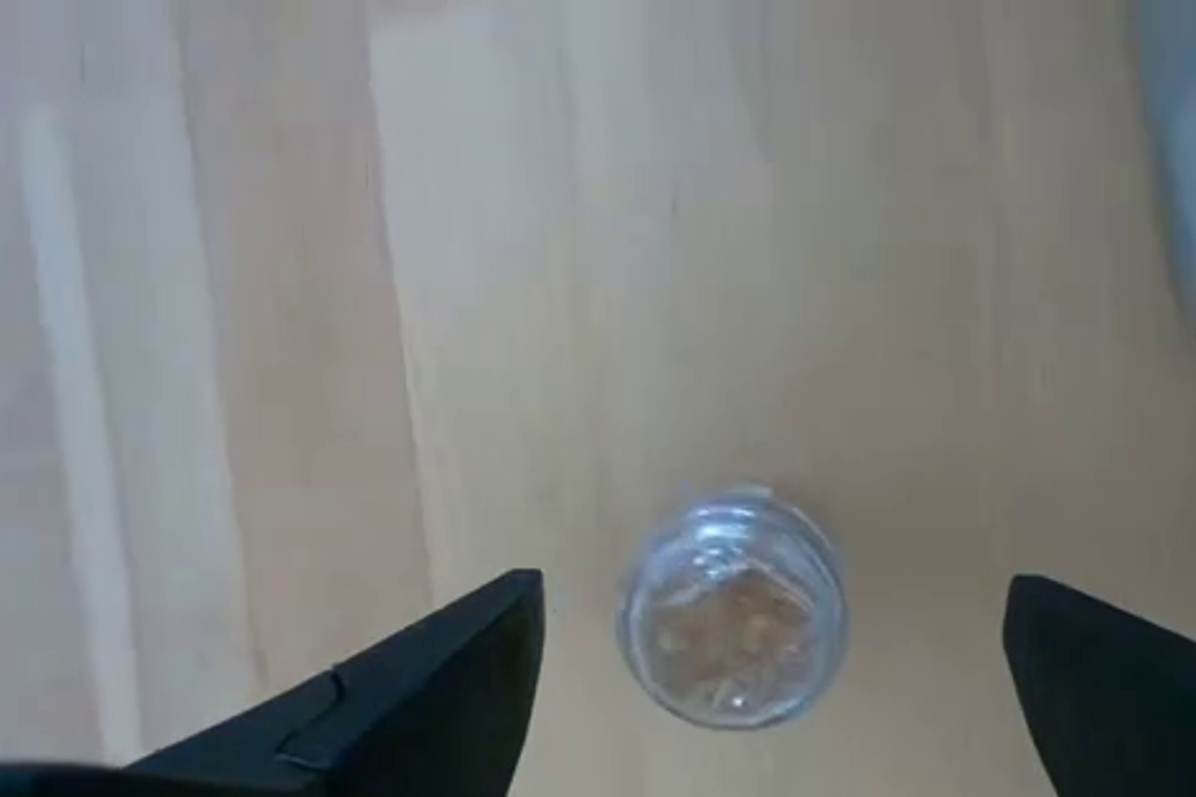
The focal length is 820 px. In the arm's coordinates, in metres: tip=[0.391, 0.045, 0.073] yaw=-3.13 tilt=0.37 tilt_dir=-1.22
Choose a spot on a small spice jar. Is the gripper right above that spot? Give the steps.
Small spice jar: pixel (730, 623)
Going straight down, the gripper lands at: (777, 585)
Gap right in the picture ≈ -0.008 m
Gap up in the picture ≈ -0.006 m
Picture right, in the arm's axes = (cos(yaw), sin(yaw)) = (cos(-3.13), sin(-3.13)) = (-1.000, -0.012)
Picture up, in the arm's axes = (-sin(yaw), cos(yaw)) = (0.012, -1.000)
Move = gap right × picture right + gap up × picture up = -0.008 × (-1.000, -0.012) + (-0.006) × (0.012, -1.000) = (0.008, 0.006) m
Goal = tip + move = (0.391, 0.045) + (0.008, 0.006) = (0.399, 0.051) m
Length of the move = √(0.008² + 0.006²) = 0.010 m
Lined up (within 0.02 m)? 0.010 < 0.02, so yes
